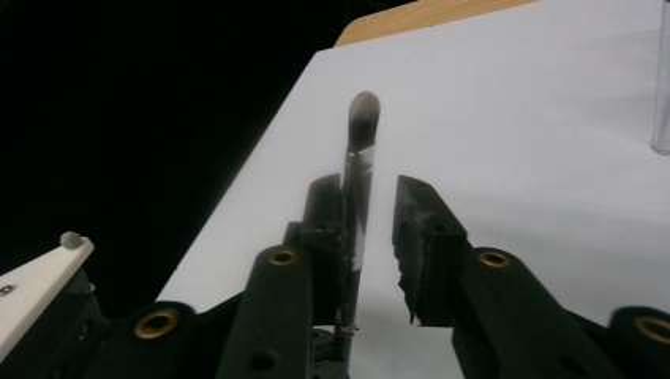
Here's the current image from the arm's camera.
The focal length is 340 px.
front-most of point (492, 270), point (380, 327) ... point (492, 270)
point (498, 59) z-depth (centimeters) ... 31.1
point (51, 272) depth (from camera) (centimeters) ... 10.7
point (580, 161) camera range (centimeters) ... 22.2
